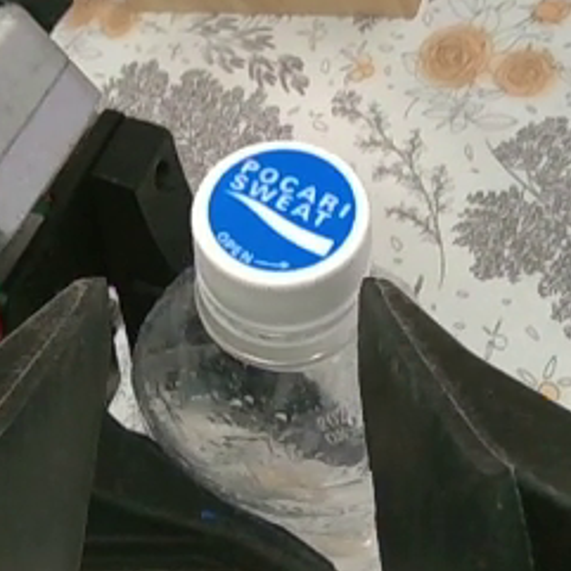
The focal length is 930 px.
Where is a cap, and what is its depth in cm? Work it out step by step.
Position in the image: (278, 209)
Opposite edges: (281, 143), (281, 366)
Span in pixels = 366 - 143 = 223 px
Real span ≈ 3.8 cm
Distance = focal length × real span / span in pixels = 930 × 3.8 / 223 = 15.8 cm
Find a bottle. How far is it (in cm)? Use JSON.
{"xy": [247, 385], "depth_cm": 18.1}
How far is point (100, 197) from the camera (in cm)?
22.0
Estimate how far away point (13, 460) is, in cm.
8.8
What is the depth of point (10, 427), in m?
0.088
